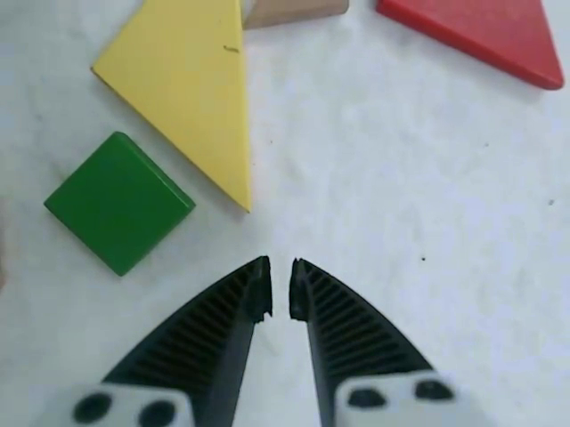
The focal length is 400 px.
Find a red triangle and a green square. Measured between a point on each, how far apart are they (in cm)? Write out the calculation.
Red triangle: at (505, 33), depth ≈ 12.5 cm
Green square: at (119, 204), depth ≈ 13.3 cm
Gap in the image plane ≈ 13.3 cm
Depth gap = 13.3 − 12.5 = 0.8 cm
Straight-line distance = √(gap in the image plane² + depth gap²) = √(13.3² + 0.8²) = 13.3 cm
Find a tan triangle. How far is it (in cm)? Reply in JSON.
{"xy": [268, 15], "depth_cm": 12.3}
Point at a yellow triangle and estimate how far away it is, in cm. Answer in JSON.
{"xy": [175, 61], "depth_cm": 12.6}
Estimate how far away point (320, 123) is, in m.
0.14
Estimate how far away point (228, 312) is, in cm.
10.4
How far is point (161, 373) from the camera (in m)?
0.08
